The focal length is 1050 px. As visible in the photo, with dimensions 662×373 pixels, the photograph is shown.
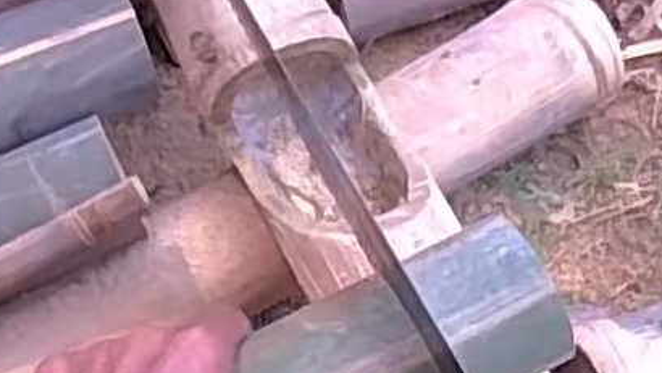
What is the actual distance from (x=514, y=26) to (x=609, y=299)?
0.192 meters

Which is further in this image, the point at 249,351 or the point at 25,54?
the point at 25,54

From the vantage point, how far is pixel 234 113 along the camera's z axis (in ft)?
1.959

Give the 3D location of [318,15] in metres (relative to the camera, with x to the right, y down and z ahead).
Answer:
(-0.006, -0.094, 0.574)

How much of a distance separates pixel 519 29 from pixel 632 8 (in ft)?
0.542

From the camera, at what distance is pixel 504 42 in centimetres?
66.0

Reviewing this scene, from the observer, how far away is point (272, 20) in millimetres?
548

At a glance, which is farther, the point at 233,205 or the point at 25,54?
the point at 233,205

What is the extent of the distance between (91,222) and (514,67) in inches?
11.17

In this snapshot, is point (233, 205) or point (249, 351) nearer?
point (249, 351)

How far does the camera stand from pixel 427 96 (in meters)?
0.645

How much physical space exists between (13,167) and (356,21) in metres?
0.260

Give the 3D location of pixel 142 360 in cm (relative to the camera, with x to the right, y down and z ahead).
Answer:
(-7.4, 6.8, 41.6)

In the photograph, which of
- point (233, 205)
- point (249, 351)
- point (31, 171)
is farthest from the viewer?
point (233, 205)

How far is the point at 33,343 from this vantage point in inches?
22.78

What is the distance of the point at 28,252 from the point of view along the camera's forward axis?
511mm

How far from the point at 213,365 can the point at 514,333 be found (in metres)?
0.124

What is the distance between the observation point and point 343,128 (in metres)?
0.611

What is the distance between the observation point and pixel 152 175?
71.4cm

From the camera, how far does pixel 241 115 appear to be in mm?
602

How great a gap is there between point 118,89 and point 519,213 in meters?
0.282

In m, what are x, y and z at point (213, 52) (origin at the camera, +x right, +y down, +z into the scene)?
(-0.061, -0.071, 0.553)

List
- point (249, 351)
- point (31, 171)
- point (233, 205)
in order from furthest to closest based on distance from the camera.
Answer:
point (233, 205)
point (31, 171)
point (249, 351)
